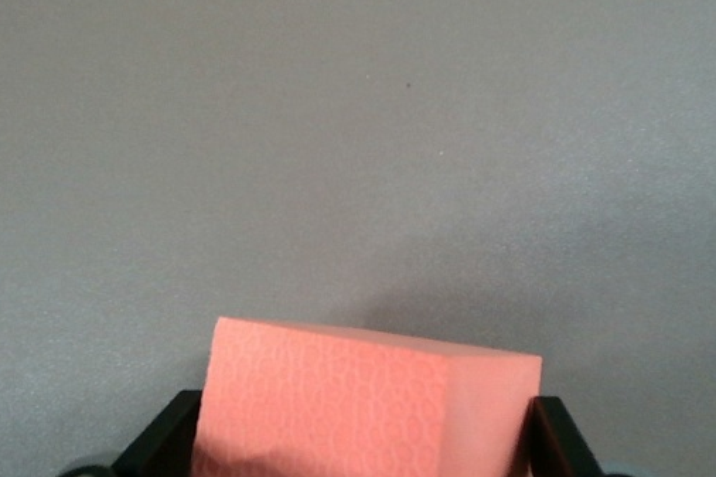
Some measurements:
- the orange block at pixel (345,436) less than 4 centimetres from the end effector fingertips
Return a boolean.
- False
